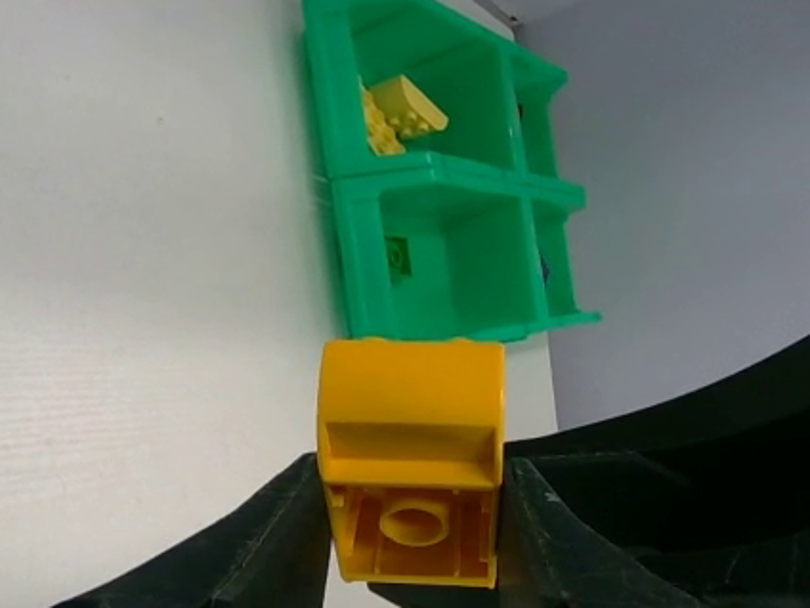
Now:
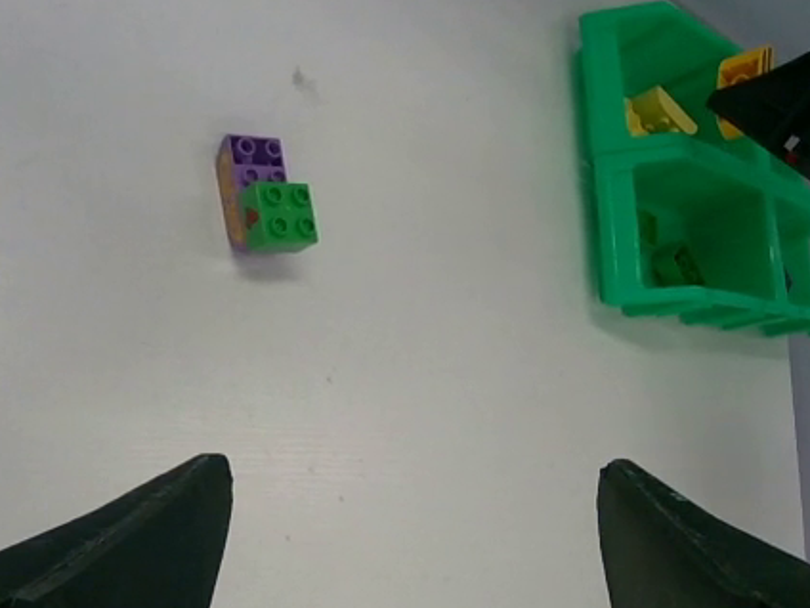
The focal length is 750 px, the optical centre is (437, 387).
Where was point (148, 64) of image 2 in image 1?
out of view
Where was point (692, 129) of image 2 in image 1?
[442, 122]
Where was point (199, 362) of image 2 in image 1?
out of view
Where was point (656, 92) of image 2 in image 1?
[399, 83]
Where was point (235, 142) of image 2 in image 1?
out of view
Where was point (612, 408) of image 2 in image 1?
hidden
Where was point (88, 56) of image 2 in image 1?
out of view
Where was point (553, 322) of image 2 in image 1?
[296, 390]
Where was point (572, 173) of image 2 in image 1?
[306, 194]
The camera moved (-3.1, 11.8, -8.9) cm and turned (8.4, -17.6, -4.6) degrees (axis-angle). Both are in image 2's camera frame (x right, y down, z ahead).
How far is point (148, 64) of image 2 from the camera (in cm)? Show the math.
Match in image 1: out of view, so can't triangulate
Estimated depth ~ 37.5 cm
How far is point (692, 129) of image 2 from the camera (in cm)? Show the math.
Match in image 1: (442, 122)
Lens distortion: small
Corrected for the turn = (442, 122) rotated by (-8.4, 17.6, 4.6) degrees = (693, 241)
Disparity in y = 241 - 129 = 112 px
Pixels from centre = 241 - 387 = -146 px
Depth = (focal length * move down - pixels from centre * move ahead) / disparity = (750 * 11.8 - (-146) * (-8.9)) / 112 = (8850 - 1299.4) / 112 = 7550.6 / 112 = 67.4 cm
